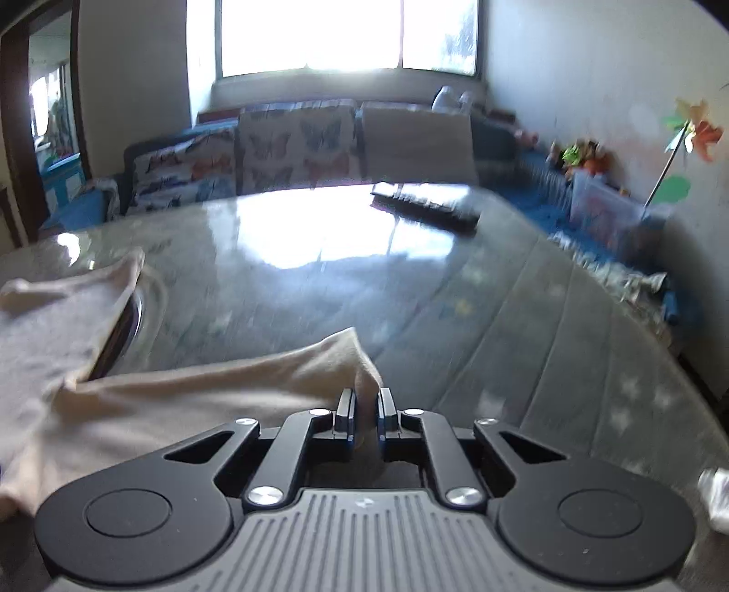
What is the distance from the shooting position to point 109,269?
1.062 feet

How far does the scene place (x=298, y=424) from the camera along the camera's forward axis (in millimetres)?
86

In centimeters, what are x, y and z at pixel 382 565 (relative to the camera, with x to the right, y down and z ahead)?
(0.3, 3.7, 4.1)

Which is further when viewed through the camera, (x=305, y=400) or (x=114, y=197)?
(x=114, y=197)

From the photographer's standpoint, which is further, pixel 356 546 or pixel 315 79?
pixel 315 79

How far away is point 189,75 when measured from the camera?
1.406 meters

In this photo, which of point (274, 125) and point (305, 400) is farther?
point (274, 125)

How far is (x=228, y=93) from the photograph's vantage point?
76.18 inches

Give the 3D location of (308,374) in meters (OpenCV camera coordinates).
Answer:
(-0.028, 0.029, 0.175)

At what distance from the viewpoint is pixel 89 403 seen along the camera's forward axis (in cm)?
15.8

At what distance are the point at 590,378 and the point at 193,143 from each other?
73.95 inches

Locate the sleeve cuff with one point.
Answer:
(351,360)

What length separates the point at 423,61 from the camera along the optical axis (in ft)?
6.862

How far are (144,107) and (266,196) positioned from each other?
1.791 m

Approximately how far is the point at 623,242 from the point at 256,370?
134.1 centimetres

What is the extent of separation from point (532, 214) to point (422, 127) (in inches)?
28.71

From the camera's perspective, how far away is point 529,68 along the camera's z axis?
1.563 meters

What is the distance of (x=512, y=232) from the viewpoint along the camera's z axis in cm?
41.1
